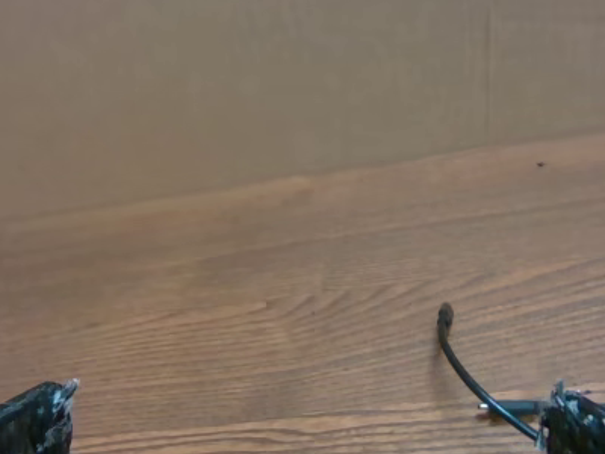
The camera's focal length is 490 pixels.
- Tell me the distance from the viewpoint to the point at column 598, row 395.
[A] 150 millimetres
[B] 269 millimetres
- B
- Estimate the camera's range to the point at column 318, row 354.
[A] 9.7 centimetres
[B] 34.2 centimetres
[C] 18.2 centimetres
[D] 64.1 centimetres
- B
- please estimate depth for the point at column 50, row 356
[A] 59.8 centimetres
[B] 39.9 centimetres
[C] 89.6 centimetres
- B
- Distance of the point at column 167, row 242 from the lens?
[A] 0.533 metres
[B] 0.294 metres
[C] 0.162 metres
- A
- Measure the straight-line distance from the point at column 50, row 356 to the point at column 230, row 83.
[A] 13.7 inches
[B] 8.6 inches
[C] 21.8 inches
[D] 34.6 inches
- A
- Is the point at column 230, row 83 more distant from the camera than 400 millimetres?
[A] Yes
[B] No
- A
